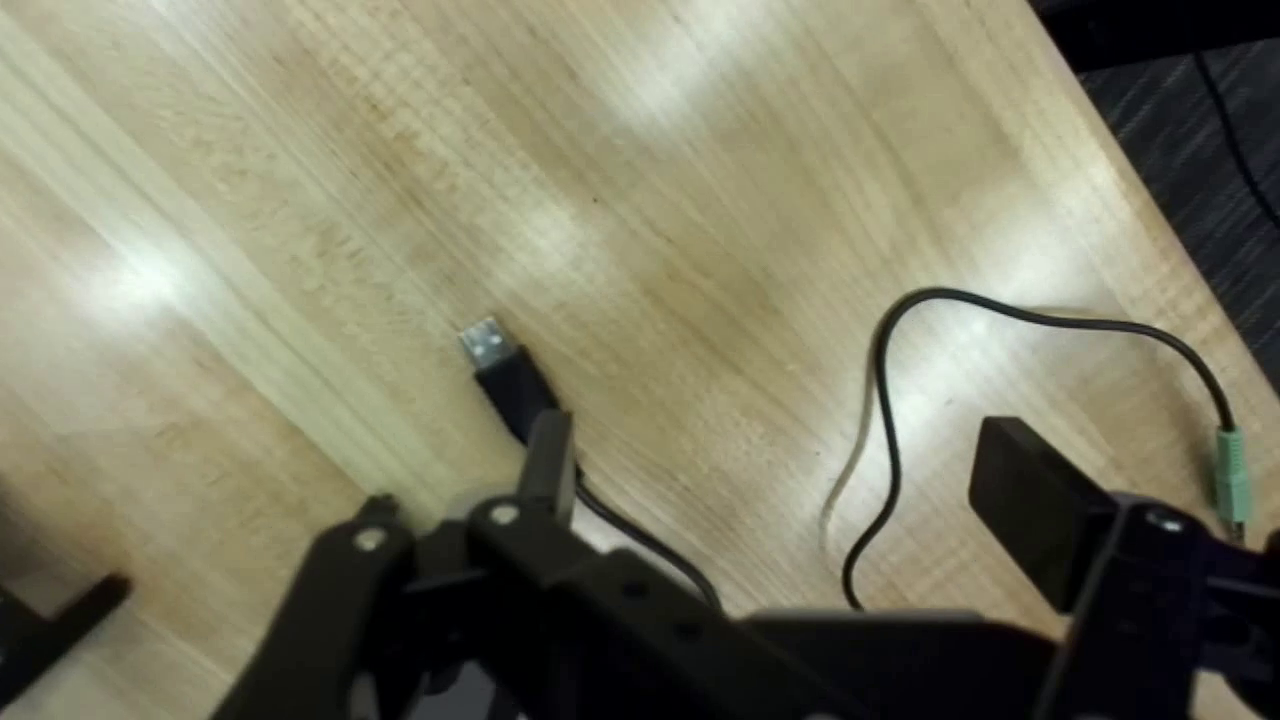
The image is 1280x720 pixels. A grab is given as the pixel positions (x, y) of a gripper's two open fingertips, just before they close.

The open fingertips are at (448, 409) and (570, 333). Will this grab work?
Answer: Yes

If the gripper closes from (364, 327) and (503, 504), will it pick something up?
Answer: No

